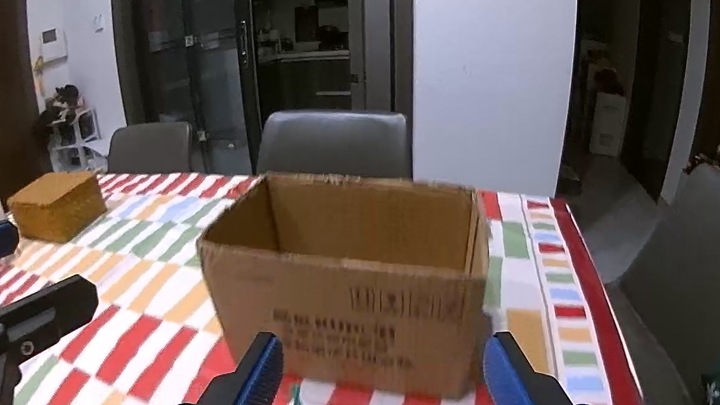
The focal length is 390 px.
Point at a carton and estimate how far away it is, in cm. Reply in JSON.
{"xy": [365, 276], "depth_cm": 26.3}
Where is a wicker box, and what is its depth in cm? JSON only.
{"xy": [58, 205], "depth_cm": 54.7}
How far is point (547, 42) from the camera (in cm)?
115.6
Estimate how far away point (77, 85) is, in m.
1.635
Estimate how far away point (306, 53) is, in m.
3.213
